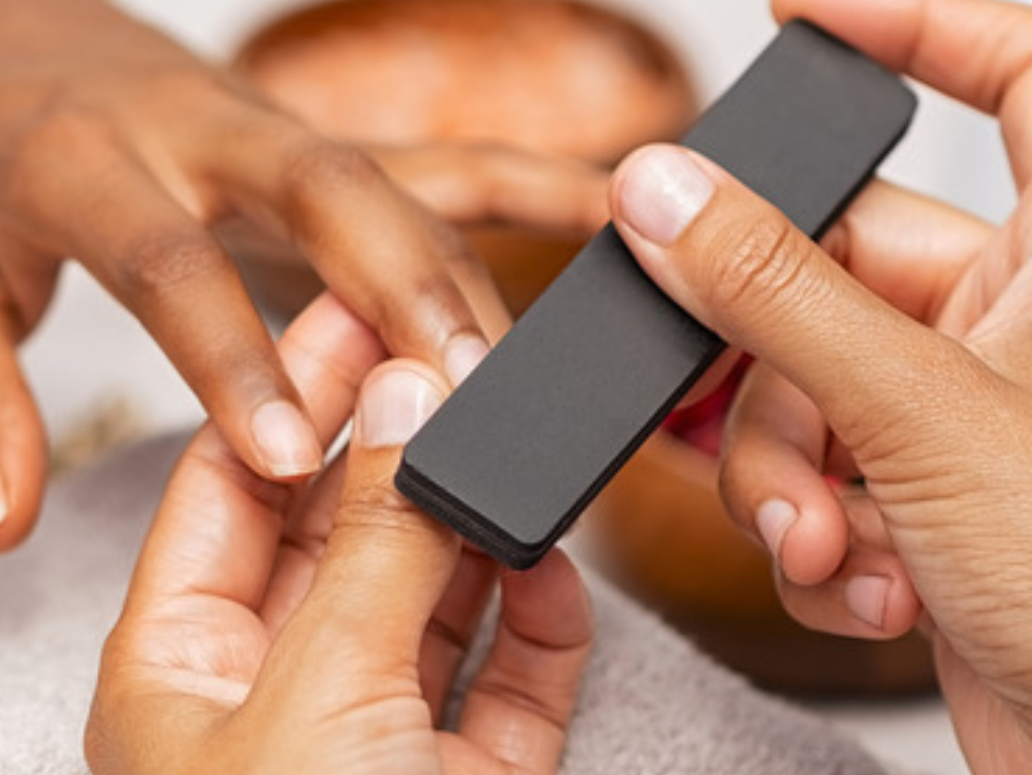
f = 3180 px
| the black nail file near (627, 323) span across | 3 cm. |
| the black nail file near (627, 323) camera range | 52 cm. |
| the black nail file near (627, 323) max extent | 10 cm. |
